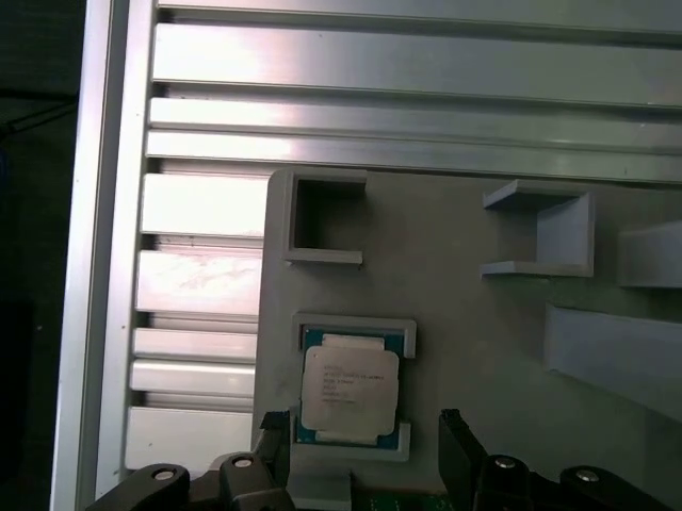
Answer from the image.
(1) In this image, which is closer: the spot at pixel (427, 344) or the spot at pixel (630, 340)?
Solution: spot at pixel (630, 340)
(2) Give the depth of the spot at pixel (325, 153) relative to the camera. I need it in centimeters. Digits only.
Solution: 21.9
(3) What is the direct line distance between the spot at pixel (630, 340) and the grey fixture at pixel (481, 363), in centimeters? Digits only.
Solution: 7.0
